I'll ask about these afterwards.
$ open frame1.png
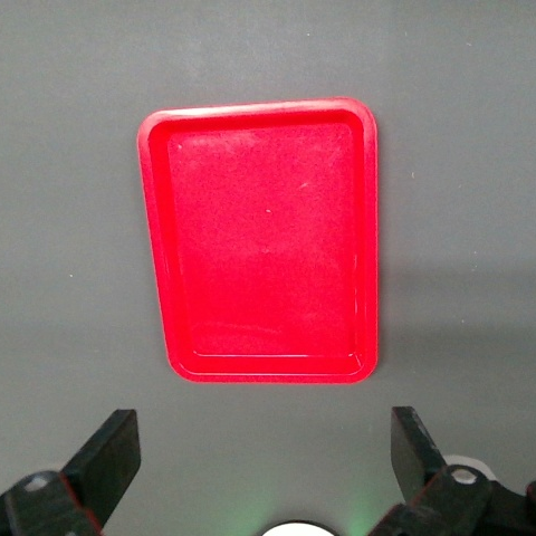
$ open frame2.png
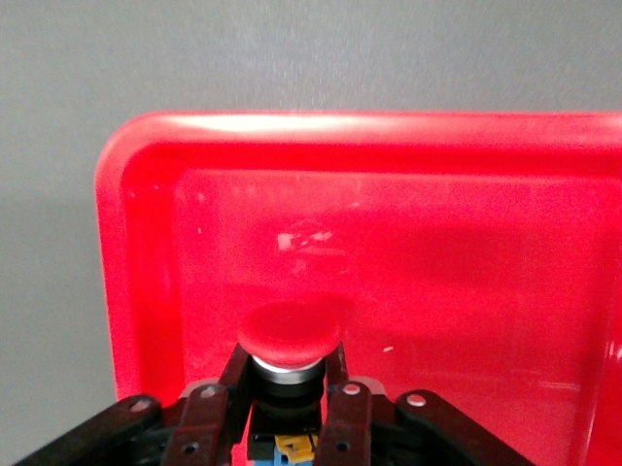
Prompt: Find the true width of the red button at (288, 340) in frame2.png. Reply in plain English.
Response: The width across the red button at (288, 340) in frame2.png works out to 0.036 meters.

